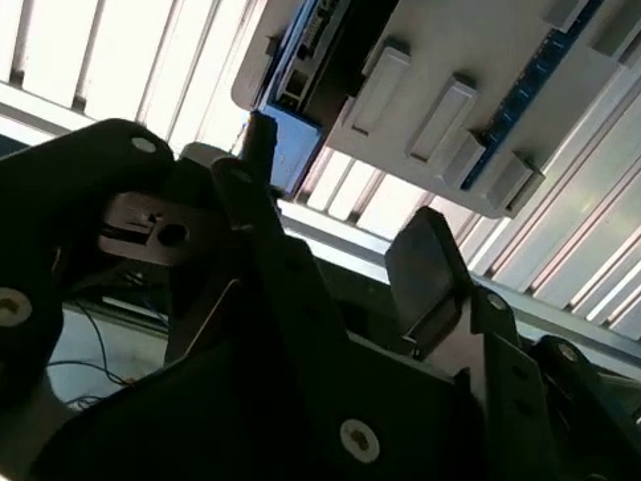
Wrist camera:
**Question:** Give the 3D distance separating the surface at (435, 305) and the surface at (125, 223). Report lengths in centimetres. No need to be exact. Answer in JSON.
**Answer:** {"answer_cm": 7}

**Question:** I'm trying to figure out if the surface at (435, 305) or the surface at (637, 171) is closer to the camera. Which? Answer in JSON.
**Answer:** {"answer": "surface at (435, 305)"}

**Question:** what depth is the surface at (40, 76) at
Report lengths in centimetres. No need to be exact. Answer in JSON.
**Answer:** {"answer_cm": 32}

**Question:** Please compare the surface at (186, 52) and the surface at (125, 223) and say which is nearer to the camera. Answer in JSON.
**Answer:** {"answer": "surface at (125, 223)"}

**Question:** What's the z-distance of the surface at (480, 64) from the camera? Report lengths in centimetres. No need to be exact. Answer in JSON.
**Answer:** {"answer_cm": 31}

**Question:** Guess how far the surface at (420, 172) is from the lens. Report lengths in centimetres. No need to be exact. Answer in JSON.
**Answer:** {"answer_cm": 35}

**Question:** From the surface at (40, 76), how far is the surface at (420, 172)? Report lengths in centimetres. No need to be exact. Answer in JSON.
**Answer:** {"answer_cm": 25}

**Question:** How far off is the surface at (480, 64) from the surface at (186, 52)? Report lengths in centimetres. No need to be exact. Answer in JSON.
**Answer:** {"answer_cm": 18}

